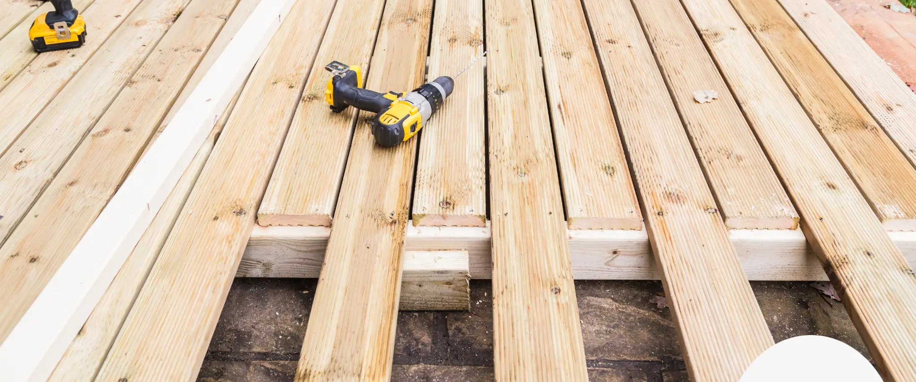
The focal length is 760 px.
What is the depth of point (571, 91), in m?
1.560
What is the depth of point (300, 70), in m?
1.617
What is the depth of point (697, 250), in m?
1.226
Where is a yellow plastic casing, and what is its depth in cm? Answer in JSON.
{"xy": [50, 32], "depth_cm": 169.3}
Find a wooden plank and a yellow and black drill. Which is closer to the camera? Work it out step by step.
Wooden plank: at (435, 281), depth ≈ 125.1 cm
Yellow and black drill: at (387, 105), depth ≈ 142.4 cm
Compare the depths: 125.1 < 142.4
Answer: wooden plank
